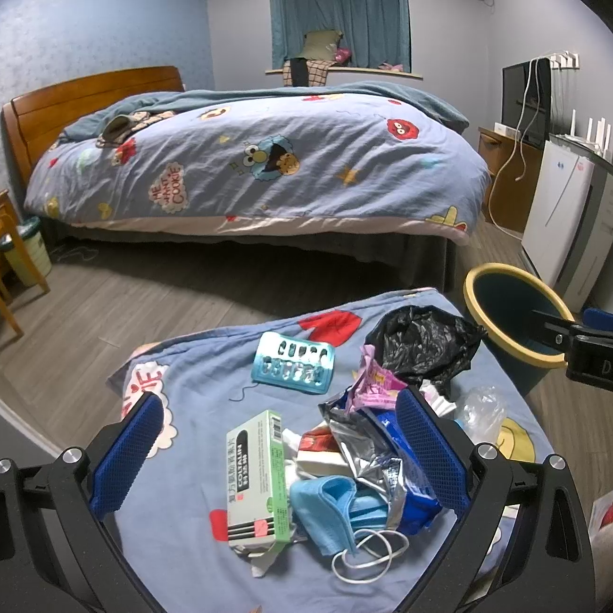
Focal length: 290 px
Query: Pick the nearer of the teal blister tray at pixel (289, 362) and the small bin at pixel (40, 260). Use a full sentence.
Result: Of the teal blister tray at pixel (289, 362) and the small bin at pixel (40, 260), the lower depth value goes to the teal blister tray.
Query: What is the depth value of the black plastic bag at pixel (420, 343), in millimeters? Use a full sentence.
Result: Measured from the camera, the black plastic bag at pixel (420, 343) is 327 millimeters away.
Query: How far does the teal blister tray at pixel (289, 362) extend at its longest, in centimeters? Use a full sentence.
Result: Lengthwise, the teal blister tray at pixel (289, 362) comes in at around 10 centimeters.
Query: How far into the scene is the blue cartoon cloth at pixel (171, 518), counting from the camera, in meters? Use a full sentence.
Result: The camera is separated from the blue cartoon cloth at pixel (171, 518) by 0.22 meters.
